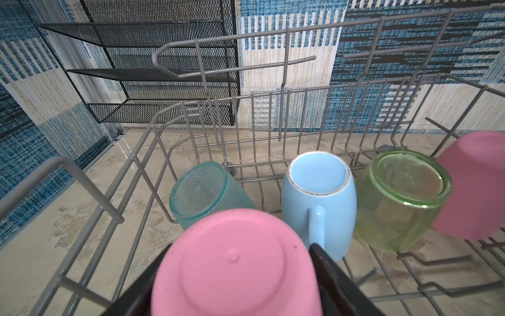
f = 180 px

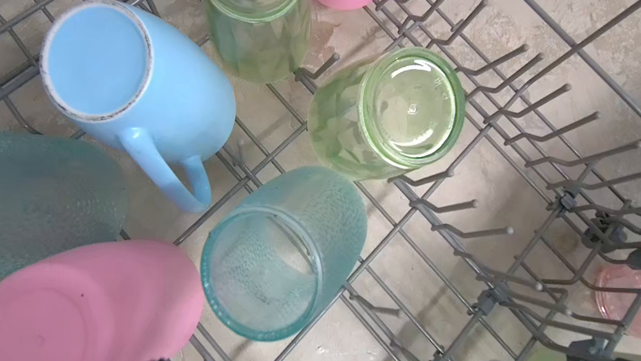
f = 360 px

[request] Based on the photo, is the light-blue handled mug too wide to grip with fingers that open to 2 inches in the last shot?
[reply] yes
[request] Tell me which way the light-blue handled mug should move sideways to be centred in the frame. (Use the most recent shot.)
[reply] right
